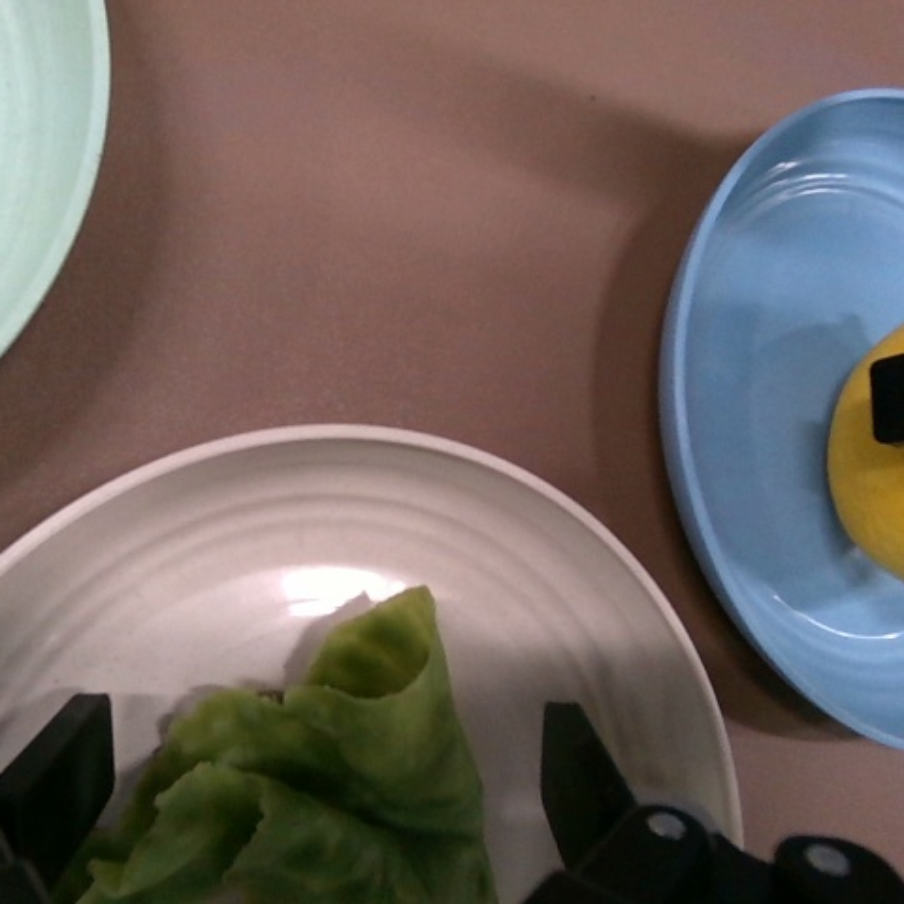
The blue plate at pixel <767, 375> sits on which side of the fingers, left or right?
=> right
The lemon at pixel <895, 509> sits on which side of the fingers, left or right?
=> right
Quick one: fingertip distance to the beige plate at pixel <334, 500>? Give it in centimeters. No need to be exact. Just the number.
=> 5
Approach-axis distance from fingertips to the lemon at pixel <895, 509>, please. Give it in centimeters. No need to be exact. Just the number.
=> 3
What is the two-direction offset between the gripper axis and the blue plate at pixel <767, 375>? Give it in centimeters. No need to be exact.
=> 13 right / 8 up
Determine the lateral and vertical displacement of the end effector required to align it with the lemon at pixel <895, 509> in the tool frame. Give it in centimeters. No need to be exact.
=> 15 right / 5 up
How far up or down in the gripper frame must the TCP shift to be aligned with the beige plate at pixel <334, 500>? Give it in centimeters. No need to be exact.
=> 5 up
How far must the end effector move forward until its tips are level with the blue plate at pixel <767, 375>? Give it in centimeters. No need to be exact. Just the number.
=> 6
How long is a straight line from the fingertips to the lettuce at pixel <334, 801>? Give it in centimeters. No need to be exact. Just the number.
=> 2
